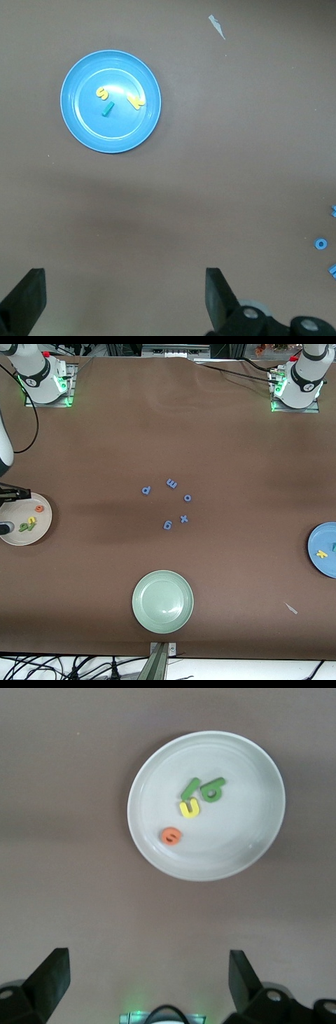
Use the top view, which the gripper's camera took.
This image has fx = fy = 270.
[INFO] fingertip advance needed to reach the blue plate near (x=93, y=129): 15.8 in.
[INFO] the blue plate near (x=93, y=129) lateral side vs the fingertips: Left.
